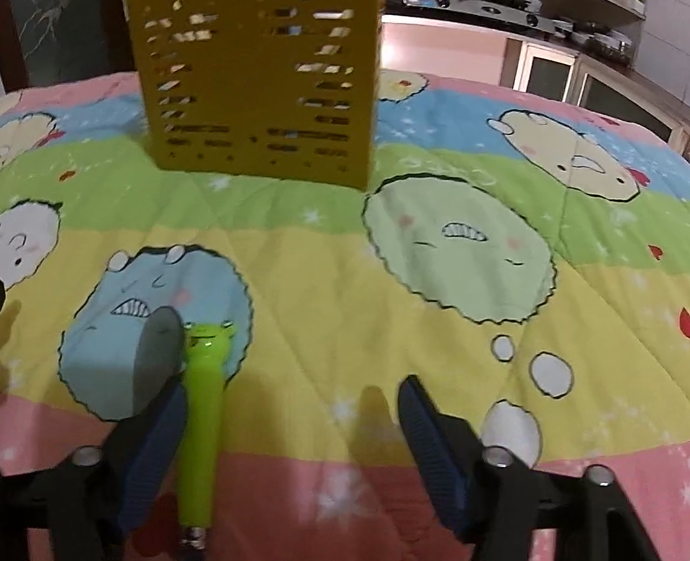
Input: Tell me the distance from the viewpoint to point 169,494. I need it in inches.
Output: roughly 4.1 in
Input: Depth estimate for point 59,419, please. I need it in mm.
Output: roughly 114 mm
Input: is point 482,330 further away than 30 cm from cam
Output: no
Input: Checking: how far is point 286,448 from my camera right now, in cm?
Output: roughly 12.2 cm
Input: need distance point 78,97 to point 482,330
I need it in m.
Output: roughly 0.503 m
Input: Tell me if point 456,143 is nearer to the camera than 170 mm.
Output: no
